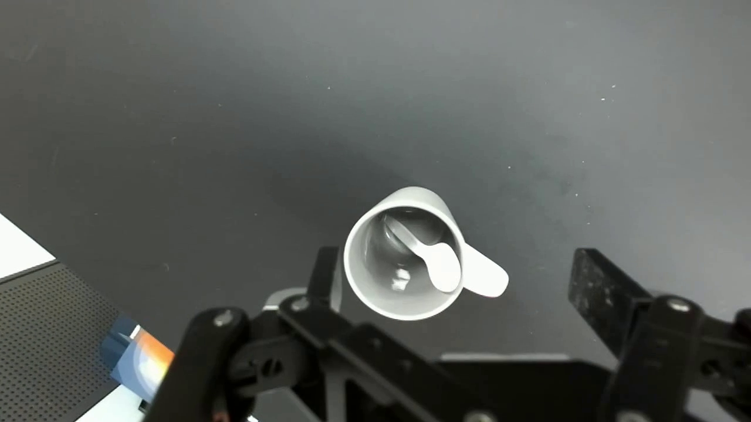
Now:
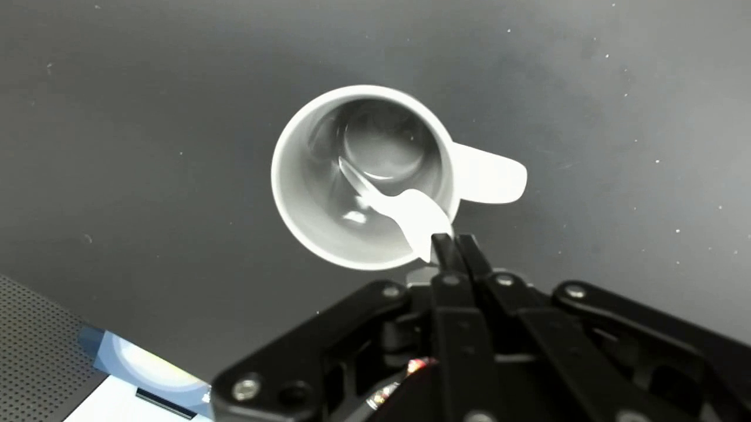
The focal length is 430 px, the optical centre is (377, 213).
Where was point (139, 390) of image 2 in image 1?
[142, 403]
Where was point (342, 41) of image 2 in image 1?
[390, 156]
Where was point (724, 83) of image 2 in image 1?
[657, 226]
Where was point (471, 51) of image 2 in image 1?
[481, 177]
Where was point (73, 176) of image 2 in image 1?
[169, 218]
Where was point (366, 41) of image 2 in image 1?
[407, 158]
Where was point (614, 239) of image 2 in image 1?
[572, 328]
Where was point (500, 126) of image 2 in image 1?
[496, 232]
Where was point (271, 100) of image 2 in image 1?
[331, 187]
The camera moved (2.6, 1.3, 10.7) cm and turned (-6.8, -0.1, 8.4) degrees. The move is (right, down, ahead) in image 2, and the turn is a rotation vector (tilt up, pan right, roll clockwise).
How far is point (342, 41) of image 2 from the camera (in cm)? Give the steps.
In image 1: (390, 156)
Lens distortion: small
Corrected for the turn = (390, 156) rotated by (6.8, 0.1, -8.4) degrees = (379, 102)
Shift in y = 102 − 41 = 61 px
Pixels from centre = 102 − 213 = -111 px
Depth = (focal length × move down − pixels from centre × move ahead) ÷ shift = (430 × 1.3 − (-111) × 10.7) ÷ 61 = (559 − (-1187.7)) ÷ 61 = 1746.7 ÷ 61 = 28.6 cm
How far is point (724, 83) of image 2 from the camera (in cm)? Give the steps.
In image 1: (657, 226)
Lens distortion: small
Corrected for the turn = (657, 226) rotated by (6.8, 0.1, -8.4) degrees = (656, 133)
Shift in x = 656 − 724 = -68 px
Pixels from centre = 656 − 377 = 279 px
Depth = (focal length × move right − pixels from centre × move ahead) ÷ shift = (430 × 2.6 − 279 × 10.7) ÷ (-68) = (1118 − 2985.3) ÷ (-68) = -1867.3 ÷ (-68) = 27.5 cm
